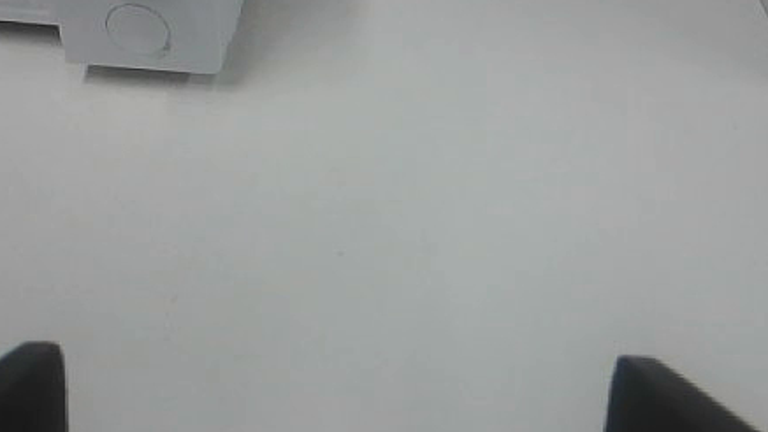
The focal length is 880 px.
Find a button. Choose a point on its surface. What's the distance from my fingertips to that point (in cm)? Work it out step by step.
Where the fingertips would meet: pixel (348, 410), depth ≈ 12.0 cm
Button: pixel (137, 28), depth ≈ 49.6 cm
Ahead = object depth − fingertip depth = 49.6 − 12.0 = 37.6 cm
Right of the fingertips ≈ -11.8 cm
Down from the fingertips ≈ -11.8 cm
Total distance = √(ahead² + right² + down²) = √(37.6² + (-11.8)² + (-11.8)²) = 41.1 cm
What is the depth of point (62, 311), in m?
0.410
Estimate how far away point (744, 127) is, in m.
0.525
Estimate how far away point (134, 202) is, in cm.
46.1
